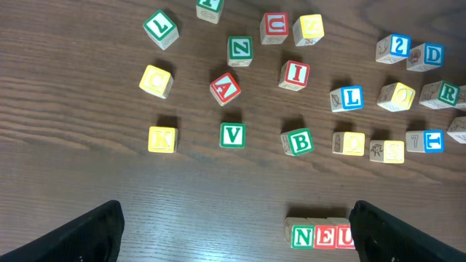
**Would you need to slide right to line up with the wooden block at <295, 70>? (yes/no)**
yes

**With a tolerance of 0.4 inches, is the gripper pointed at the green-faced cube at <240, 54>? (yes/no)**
no

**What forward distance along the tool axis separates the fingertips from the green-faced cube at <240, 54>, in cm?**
24.0 centimetres

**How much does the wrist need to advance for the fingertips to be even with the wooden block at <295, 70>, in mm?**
239 millimetres

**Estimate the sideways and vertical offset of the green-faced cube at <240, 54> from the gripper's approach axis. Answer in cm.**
0.8 centimetres right / 2.7 centimetres up

